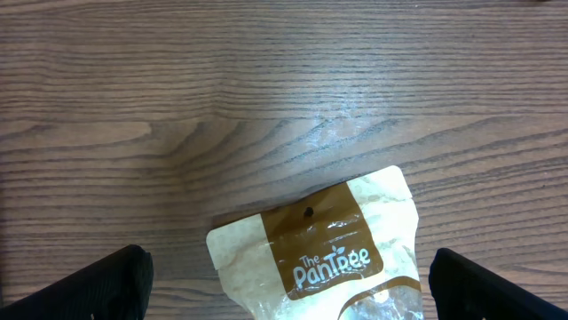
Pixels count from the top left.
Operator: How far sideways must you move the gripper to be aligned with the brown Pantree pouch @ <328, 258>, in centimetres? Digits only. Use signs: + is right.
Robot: 3.1
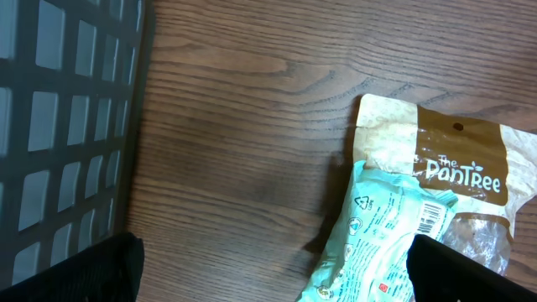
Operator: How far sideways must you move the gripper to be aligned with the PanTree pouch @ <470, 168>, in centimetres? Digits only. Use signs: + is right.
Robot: 14.4
